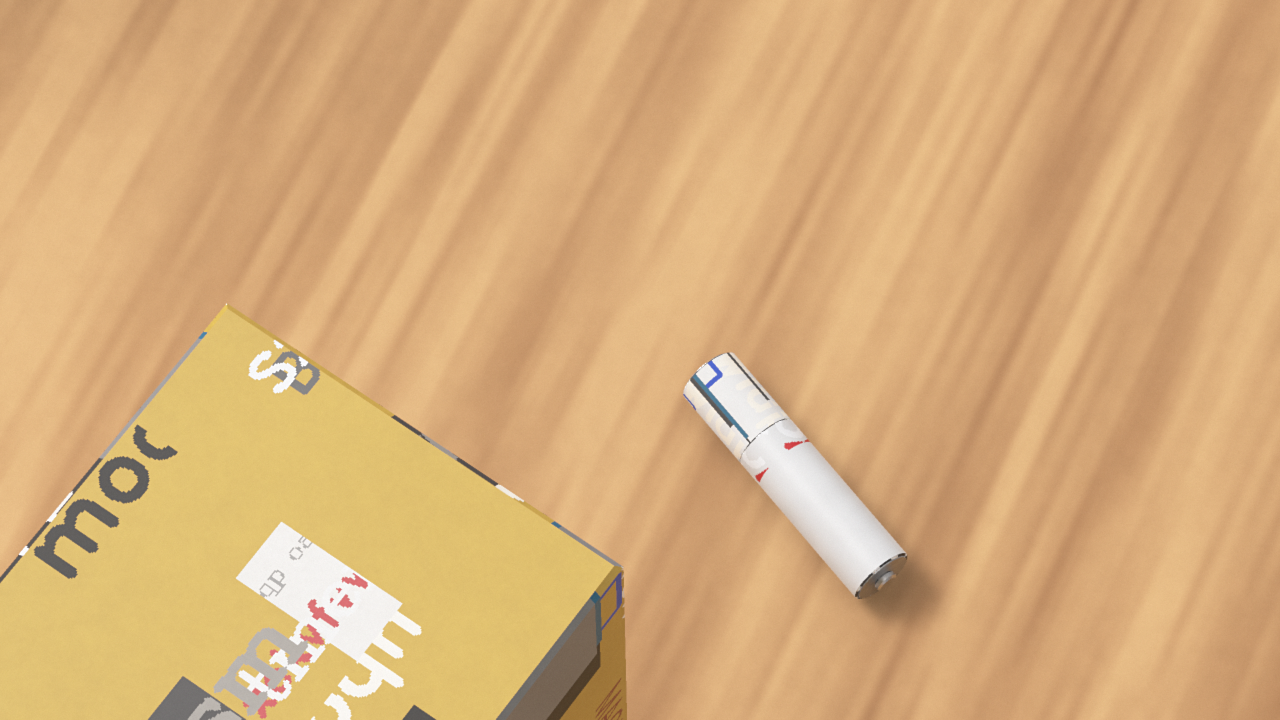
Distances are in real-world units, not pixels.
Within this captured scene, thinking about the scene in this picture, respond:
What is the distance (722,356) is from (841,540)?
36 millimetres

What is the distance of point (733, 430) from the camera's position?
0.742 metres

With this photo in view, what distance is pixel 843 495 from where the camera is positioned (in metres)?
0.736

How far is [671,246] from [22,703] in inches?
8.98

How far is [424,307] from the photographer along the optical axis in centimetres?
76.1

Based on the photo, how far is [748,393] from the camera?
0.743m

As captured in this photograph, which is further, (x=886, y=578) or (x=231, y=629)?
(x=886, y=578)

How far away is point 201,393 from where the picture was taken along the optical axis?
0.575 m

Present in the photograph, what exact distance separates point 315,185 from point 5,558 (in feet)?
0.263

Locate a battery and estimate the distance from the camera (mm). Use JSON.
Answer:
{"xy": [795, 475], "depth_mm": 737}

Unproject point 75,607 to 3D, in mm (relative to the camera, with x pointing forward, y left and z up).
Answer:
(564, 67, -29)

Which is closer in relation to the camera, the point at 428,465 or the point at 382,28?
the point at 428,465

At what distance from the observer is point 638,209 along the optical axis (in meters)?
0.768

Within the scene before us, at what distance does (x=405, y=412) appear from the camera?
2.470ft

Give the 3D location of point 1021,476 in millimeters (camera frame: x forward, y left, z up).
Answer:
(748, -60, -18)

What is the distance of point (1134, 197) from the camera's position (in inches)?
30.23

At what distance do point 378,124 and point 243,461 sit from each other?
20.9cm

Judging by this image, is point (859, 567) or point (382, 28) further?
point (382, 28)
